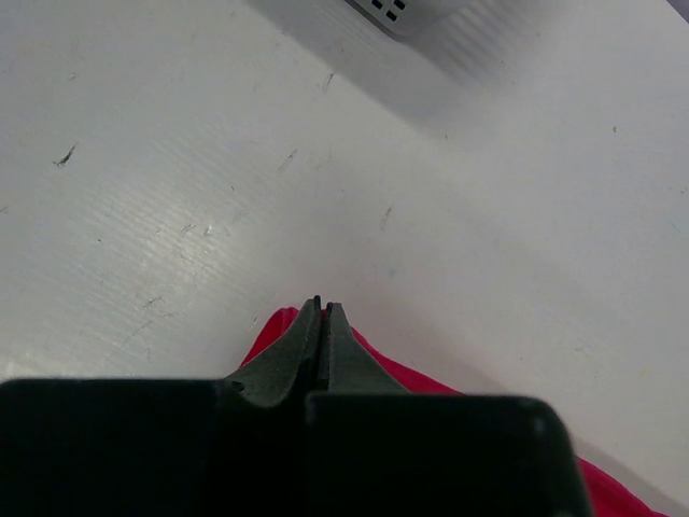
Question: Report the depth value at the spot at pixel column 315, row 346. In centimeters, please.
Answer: About 10.3 cm.

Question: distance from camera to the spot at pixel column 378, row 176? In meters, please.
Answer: About 0.250 m.

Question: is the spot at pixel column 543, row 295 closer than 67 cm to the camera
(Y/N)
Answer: Y.

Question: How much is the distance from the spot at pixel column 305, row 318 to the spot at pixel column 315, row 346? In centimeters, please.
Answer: About 2.1 cm.

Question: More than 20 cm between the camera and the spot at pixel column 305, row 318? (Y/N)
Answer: N.

